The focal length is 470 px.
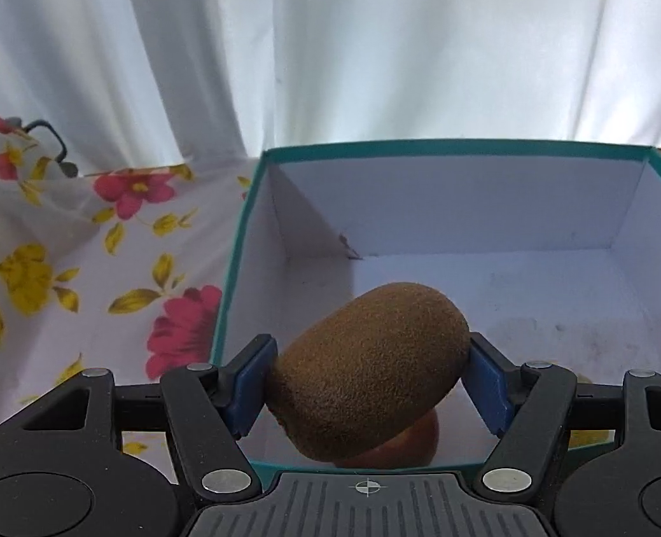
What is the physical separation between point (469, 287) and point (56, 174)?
1.320ft

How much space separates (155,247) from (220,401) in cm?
34.0

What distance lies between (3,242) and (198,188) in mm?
199

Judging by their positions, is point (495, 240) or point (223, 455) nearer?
point (223, 455)

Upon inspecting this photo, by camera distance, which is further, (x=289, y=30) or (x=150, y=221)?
(x=150, y=221)

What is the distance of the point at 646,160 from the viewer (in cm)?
28.7

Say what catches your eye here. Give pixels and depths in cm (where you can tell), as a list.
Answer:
- red apple (403,445)
- brown kiwi (368,368): 11.7 cm
- floral tablecloth (15,266): 34.7 cm

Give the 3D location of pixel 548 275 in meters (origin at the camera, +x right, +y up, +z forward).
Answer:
(0.172, -0.007, 0.350)

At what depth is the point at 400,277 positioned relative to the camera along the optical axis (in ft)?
1.188

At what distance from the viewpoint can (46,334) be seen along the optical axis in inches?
13.82

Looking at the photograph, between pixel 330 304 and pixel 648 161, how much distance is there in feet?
0.858

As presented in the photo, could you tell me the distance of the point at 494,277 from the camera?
1.164 ft

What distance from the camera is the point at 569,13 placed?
0.346m

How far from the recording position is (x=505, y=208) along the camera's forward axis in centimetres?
33.2

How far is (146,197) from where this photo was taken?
1.475 feet

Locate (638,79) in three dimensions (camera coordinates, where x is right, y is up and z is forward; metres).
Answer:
(0.319, 0.192, 0.391)

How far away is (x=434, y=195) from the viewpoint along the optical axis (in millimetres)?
328

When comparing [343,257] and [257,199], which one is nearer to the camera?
[257,199]
